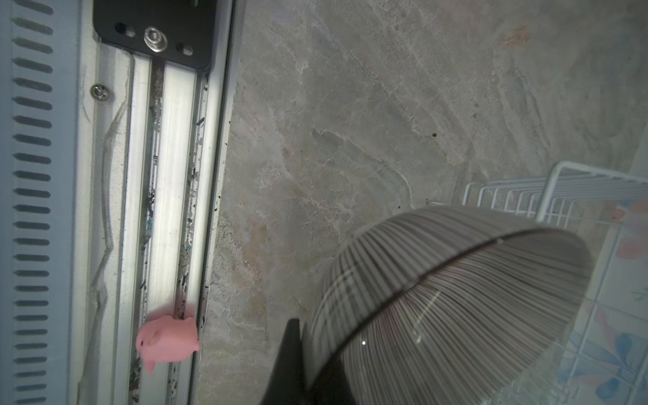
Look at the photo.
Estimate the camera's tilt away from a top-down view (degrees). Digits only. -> 26
